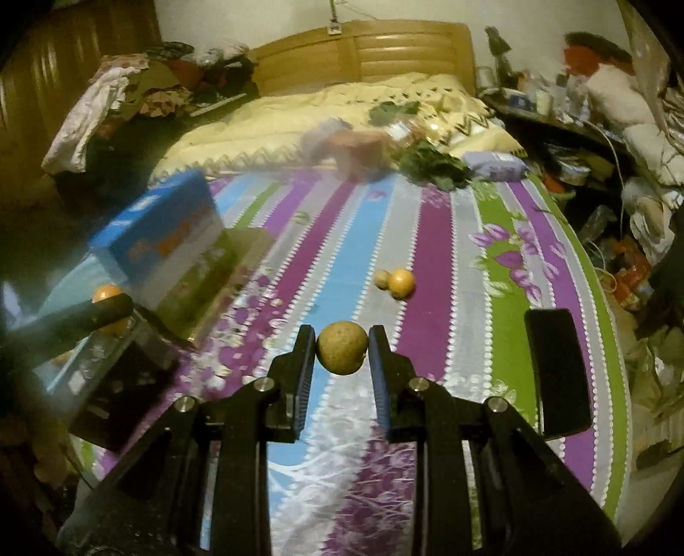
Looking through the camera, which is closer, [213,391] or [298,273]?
[213,391]

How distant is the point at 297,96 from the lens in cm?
111.1

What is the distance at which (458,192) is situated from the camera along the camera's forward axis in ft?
1.60

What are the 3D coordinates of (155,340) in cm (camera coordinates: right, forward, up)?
(-22.5, 26.1, -8.5)

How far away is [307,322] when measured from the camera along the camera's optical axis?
0.33 metres

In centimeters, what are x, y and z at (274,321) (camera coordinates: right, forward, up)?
(-8.2, 33.4, -6.5)

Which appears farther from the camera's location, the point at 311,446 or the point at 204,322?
the point at 204,322

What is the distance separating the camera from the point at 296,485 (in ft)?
0.61

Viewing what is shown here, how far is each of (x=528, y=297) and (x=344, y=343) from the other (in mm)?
297

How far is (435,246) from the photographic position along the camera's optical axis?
1.252 feet

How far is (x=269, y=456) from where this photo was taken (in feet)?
0.69

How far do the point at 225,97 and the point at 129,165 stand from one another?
770mm

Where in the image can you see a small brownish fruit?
(342, 349)

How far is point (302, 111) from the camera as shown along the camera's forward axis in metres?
0.96

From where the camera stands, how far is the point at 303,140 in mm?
658

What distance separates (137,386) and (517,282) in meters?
0.52

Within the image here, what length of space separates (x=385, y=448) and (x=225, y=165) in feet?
2.83

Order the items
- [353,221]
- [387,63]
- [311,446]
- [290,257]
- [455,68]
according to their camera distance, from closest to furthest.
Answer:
[311,446] < [290,257] < [353,221] < [455,68] < [387,63]
